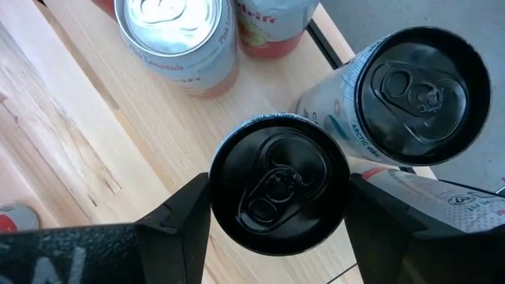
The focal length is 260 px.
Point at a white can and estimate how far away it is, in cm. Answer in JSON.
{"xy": [467, 208], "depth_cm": 11.7}
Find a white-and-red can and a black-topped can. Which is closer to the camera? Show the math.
White-and-red can: pixel (274, 20), depth ≈ 15.8 cm
Black-topped can: pixel (400, 105), depth ≈ 10.3 cm
Comparison: 10.3 < 15.8
Answer: black-topped can
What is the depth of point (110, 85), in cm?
25.1
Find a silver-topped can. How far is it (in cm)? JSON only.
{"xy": [177, 31], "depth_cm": 13.4}
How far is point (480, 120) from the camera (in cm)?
10.0
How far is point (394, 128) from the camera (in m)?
0.103
